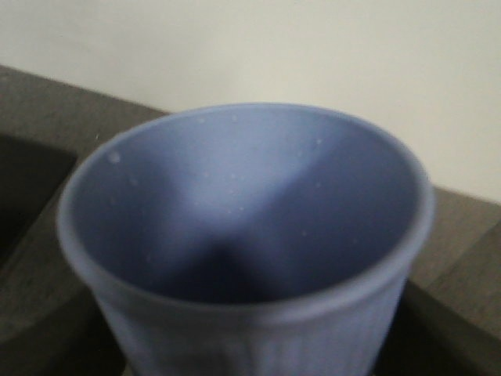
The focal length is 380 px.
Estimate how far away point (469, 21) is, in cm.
33.6
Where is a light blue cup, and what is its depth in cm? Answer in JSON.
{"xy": [243, 239], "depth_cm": 14.3}
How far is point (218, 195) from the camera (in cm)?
13.4
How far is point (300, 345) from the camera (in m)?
0.063
